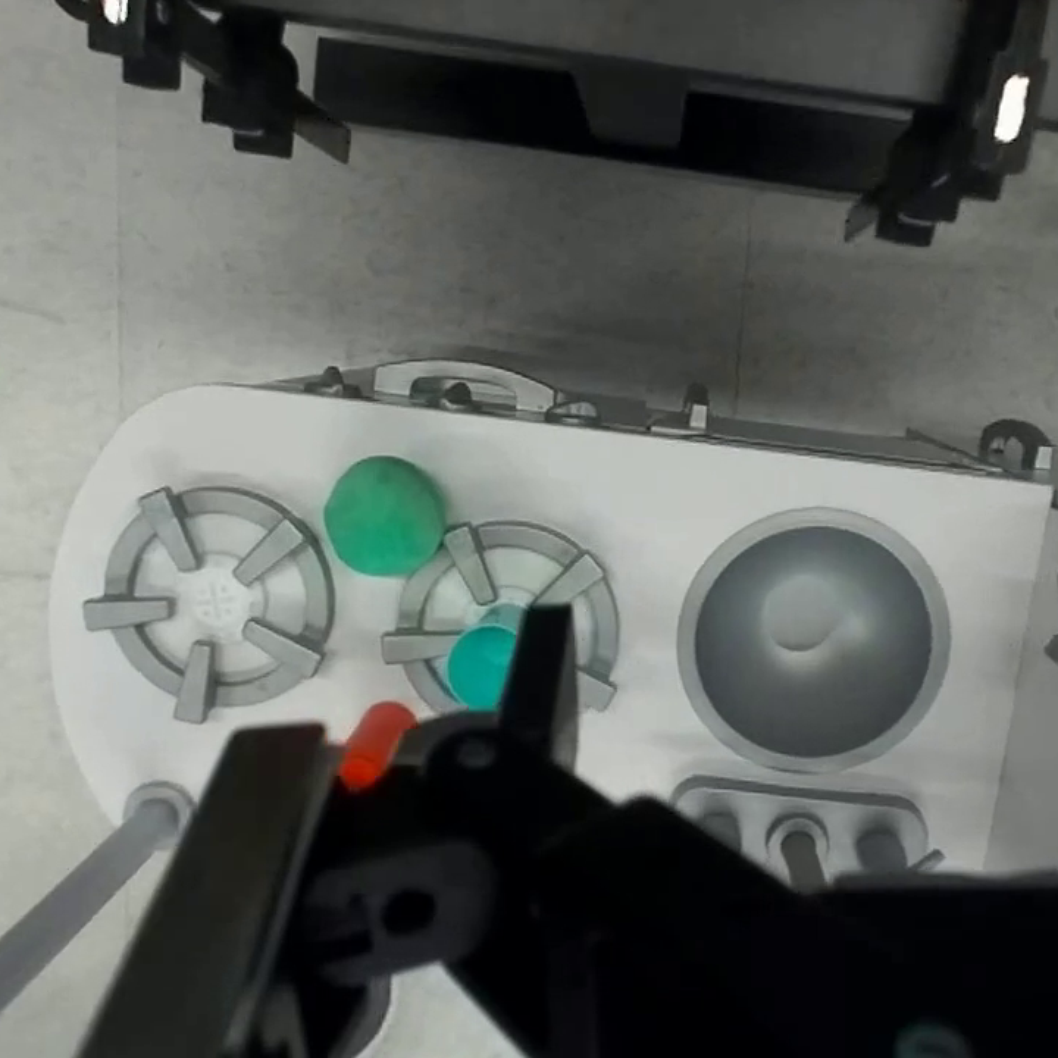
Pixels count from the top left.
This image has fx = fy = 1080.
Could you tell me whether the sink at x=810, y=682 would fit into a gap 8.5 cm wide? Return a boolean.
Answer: false
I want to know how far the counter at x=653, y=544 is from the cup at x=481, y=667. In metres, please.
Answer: 0.128
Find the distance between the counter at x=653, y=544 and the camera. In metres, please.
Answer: 0.641
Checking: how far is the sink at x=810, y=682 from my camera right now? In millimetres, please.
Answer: 667
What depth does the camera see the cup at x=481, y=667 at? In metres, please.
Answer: 0.581
